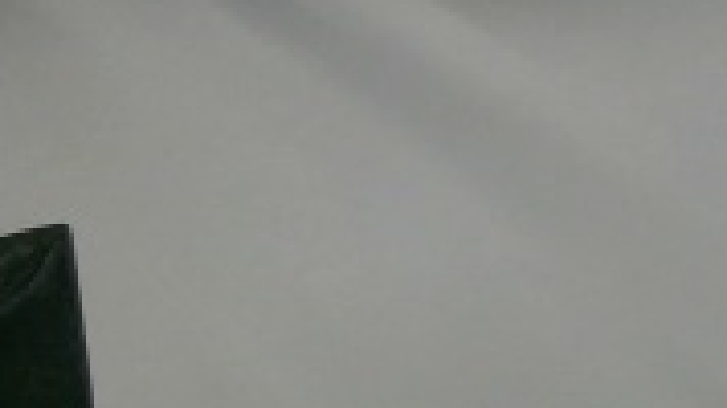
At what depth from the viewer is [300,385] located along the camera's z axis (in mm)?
191

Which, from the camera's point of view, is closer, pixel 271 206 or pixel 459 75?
pixel 271 206

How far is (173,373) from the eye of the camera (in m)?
0.195

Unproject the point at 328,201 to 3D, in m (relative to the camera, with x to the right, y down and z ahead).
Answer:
(-0.008, -0.001, 0.232)

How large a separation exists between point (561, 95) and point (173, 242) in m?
0.119

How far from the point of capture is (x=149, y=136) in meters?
0.257

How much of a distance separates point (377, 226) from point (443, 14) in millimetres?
102

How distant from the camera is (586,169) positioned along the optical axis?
23.5 centimetres

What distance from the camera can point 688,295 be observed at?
0.656 ft

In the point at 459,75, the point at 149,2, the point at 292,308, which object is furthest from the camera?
the point at 149,2

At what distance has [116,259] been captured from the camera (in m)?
0.222

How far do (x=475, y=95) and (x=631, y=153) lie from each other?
0.163ft

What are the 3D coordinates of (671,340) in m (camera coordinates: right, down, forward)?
(0.068, 0.030, 0.191)

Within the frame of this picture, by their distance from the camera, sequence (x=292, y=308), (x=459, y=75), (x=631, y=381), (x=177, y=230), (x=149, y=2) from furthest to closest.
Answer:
1. (x=149, y=2)
2. (x=459, y=75)
3. (x=177, y=230)
4. (x=292, y=308)
5. (x=631, y=381)

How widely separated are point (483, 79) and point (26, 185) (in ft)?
0.433

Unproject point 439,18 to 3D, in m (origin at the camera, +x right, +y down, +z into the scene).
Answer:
(0.026, -0.062, 0.295)

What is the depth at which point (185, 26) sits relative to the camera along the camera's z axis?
29.9 centimetres

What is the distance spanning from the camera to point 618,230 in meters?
0.218

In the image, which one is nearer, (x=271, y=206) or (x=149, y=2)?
(x=271, y=206)

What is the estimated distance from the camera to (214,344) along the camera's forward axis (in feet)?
0.657

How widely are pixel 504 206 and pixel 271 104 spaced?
0.261 feet

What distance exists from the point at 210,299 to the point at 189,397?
27 millimetres

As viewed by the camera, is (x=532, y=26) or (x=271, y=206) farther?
(x=532, y=26)
